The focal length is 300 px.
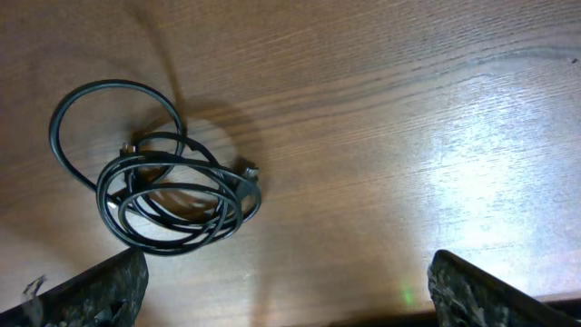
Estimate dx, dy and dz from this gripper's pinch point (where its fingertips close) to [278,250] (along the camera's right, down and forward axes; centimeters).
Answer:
(-1.1, 6.4, 23.5)

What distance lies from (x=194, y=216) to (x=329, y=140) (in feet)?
0.54

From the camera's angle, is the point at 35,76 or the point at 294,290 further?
the point at 294,290

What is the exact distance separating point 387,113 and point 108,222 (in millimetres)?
257

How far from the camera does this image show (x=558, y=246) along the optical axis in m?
0.30

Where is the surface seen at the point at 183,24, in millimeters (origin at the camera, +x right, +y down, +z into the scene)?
(-73, -97, 206)

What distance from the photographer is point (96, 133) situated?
25.9cm

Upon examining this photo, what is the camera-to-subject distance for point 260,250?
331mm

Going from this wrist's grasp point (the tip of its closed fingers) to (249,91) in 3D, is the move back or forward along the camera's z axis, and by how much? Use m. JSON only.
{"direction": "forward", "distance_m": 0.135}

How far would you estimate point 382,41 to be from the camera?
20.5 cm

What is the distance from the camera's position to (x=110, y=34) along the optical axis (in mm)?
212

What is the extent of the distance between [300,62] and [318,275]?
25.0 centimetres

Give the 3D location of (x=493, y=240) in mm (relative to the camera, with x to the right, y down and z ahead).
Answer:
(214, 81, 304)

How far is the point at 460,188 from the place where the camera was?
0.885ft

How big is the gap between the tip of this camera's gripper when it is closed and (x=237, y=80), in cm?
16.8

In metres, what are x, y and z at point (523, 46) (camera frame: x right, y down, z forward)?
(0.163, -0.080, 0.201)

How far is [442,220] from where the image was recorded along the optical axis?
29.2 cm

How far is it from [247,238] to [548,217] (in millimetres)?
301

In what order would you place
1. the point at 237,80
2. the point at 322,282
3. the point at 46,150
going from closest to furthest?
the point at 237,80 → the point at 46,150 → the point at 322,282

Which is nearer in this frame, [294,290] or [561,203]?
[561,203]

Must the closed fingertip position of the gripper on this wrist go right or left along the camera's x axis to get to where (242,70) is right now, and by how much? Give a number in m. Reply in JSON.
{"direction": "left", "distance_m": 0.034}

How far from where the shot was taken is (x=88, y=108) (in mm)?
246

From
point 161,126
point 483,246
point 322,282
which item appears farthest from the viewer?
point 322,282

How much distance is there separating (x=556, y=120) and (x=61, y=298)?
31.3 cm

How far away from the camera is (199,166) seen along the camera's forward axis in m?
0.24

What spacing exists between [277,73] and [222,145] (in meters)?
0.08
